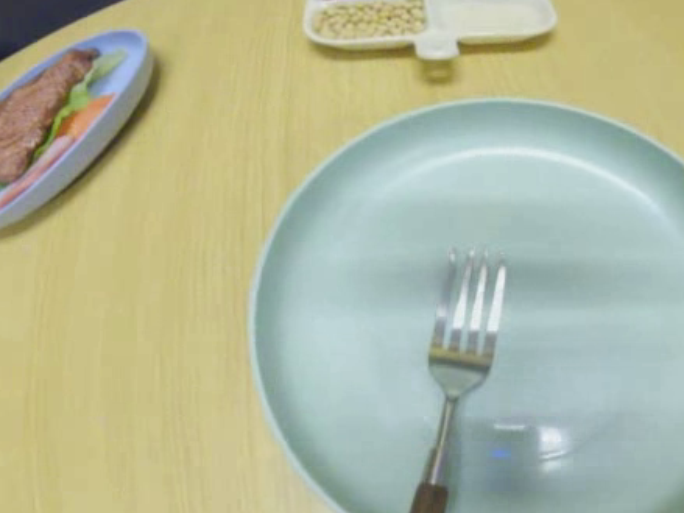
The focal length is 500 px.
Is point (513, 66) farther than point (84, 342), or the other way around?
point (513, 66)

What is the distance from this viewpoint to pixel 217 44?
0.343m

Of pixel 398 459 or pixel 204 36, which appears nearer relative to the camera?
pixel 398 459

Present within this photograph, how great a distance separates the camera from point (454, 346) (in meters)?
0.180

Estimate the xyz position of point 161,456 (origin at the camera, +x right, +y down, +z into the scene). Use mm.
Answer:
(-78, 90, 185)

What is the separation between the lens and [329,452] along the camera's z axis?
16.1 centimetres

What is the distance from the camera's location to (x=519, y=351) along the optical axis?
176 mm

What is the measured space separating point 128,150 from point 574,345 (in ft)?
0.915

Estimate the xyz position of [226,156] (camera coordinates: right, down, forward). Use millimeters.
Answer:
(-63, -65, 267)

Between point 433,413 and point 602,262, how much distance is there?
10.0 centimetres

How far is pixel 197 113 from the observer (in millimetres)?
296

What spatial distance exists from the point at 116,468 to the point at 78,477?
0.080 ft

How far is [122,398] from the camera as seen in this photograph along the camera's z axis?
0.203 metres

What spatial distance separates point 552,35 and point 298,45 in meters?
0.165

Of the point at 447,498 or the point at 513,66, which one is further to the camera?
the point at 513,66

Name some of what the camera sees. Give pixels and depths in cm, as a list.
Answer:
- pale green plate (667, 286): 17.7 cm
- wooden table (75, 442): 19.6 cm
- blue plate (52, 130): 29.9 cm

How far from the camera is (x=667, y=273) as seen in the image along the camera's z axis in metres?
0.179

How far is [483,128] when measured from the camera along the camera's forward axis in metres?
0.218
